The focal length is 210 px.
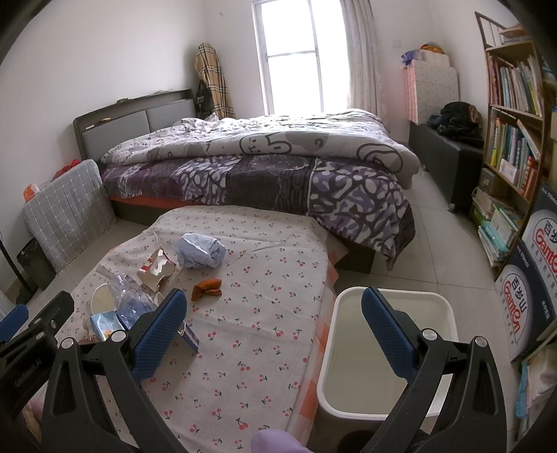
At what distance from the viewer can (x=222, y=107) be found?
2.390m

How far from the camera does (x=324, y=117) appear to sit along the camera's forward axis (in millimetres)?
1384

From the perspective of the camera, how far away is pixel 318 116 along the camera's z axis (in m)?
1.421

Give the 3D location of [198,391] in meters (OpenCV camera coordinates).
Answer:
(-0.104, 0.220, 0.220)

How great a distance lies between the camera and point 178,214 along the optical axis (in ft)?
2.101

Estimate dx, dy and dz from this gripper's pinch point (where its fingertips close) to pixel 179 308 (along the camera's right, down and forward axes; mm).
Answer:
(-50, 3, -31)

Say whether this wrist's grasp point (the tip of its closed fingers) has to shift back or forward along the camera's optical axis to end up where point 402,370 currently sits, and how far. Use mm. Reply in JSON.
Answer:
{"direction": "back", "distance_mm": 70}

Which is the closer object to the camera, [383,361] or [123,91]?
[383,361]

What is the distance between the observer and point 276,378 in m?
0.234

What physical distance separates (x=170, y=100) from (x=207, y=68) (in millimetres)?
657

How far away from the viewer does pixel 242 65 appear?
2.144 meters

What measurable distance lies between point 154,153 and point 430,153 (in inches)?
73.45

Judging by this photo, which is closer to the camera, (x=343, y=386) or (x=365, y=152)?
(x=343, y=386)

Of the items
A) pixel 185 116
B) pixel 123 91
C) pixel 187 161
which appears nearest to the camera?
pixel 187 161

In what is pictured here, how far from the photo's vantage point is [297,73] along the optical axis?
2.076 m

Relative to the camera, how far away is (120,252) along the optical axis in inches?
19.41

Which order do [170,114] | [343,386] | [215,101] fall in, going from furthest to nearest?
[215,101] → [170,114] → [343,386]

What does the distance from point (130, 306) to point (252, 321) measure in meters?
0.219

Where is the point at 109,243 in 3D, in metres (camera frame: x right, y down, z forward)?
(-1.032, 0.079, 1.055)

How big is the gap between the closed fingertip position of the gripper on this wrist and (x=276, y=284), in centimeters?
25.0

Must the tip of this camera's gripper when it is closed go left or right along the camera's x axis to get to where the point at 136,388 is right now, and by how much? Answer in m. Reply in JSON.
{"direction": "left", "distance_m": 0.041}

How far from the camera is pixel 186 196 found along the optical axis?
765mm

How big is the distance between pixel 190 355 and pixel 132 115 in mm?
2091

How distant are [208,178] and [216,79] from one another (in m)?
2.344

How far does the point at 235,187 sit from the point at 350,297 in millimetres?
469

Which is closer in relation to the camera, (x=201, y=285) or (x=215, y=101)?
(x=201, y=285)

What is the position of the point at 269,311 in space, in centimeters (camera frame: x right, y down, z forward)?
(-0.8, 12.8, 32.8)
